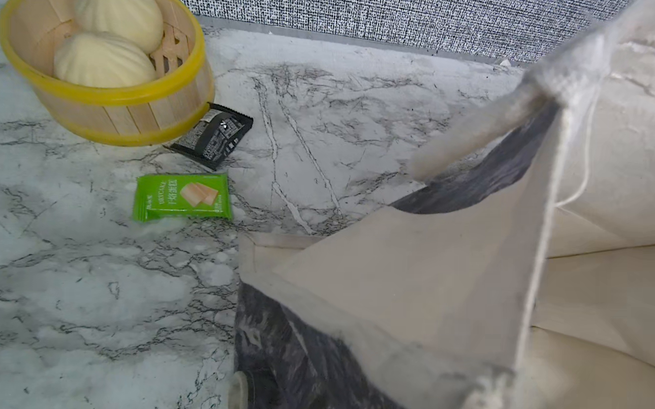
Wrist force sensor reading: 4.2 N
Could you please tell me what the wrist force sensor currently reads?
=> It reads 4.2 N.
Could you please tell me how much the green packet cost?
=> I'm sorry, but the price of the green packet can't be told from this photo.
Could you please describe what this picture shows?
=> A marble-patterned surface holds a round basket with two pale buns, a black sachet and a green packet, with an open cream fabric bag with dark patterned parts on the right.
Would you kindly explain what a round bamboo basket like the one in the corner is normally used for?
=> It is normally used for steaming and serving food.
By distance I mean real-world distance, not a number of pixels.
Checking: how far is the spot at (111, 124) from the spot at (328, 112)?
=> 22.6 centimetres
